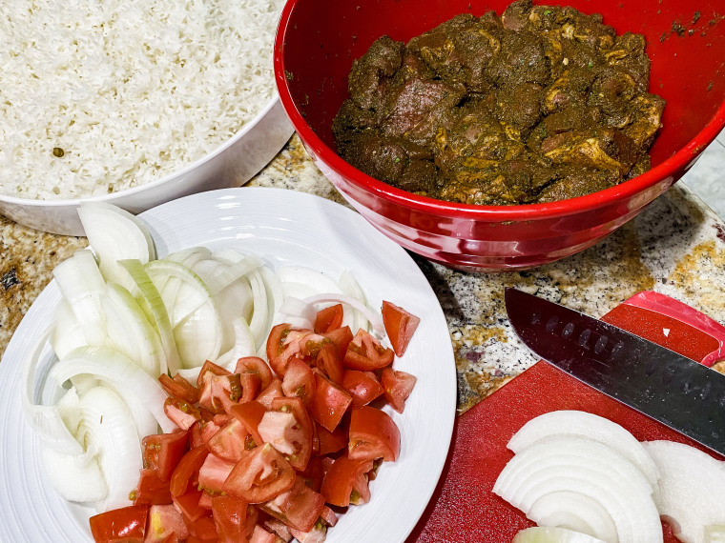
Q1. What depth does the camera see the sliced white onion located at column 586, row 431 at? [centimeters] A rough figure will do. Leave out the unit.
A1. 46

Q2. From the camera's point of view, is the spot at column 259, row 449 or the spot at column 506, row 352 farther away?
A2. spot at column 506, row 352

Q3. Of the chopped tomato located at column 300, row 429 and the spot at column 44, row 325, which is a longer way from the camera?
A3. spot at column 44, row 325

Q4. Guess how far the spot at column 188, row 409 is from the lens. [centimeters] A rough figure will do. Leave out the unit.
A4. 47

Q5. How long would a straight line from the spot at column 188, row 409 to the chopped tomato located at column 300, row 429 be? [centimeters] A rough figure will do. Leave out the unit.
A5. 7

